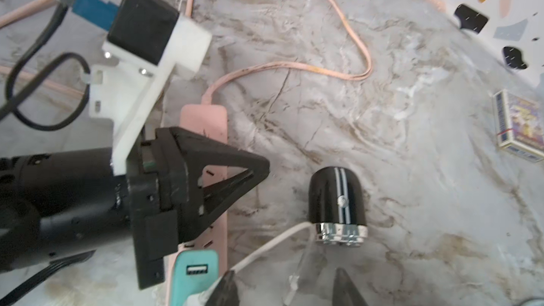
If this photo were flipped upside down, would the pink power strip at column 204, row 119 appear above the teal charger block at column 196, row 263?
no
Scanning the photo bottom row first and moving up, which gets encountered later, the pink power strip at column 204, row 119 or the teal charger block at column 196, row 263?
the pink power strip
